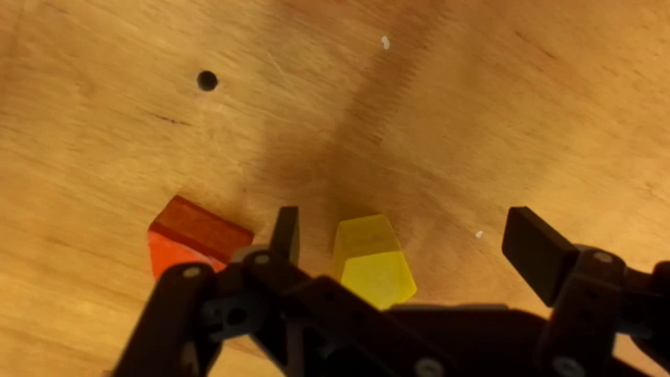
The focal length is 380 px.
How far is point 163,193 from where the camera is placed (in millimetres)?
201

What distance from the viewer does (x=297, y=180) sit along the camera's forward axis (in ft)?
0.667

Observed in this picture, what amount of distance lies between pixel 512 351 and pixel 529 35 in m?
0.160

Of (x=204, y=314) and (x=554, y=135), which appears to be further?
(x=554, y=135)

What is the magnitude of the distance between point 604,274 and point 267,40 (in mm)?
159

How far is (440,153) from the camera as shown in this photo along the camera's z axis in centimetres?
20.3

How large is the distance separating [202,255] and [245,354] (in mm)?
95

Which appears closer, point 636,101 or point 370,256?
point 370,256

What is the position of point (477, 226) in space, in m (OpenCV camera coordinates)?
(0.081, 0.021, 0.220)

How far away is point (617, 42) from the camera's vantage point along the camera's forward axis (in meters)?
0.189

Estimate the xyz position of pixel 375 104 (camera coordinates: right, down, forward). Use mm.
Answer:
(20, -43, 192)

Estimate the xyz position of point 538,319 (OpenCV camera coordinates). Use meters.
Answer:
(0.049, 0.031, 0.093)

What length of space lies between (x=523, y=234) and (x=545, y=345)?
8.0 cm

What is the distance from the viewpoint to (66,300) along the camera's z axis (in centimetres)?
21.8

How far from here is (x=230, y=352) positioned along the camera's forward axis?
0.784ft

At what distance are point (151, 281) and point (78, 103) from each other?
0.101m

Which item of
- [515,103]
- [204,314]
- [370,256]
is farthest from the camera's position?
[515,103]

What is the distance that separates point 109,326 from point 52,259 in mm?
50

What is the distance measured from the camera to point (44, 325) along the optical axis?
0.731 ft

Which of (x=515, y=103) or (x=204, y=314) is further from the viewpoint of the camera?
(x=515, y=103)

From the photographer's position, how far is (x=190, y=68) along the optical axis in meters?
0.181

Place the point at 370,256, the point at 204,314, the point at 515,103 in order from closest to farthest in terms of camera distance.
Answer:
the point at 204,314 → the point at 370,256 → the point at 515,103

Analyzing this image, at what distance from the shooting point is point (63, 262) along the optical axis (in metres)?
0.210
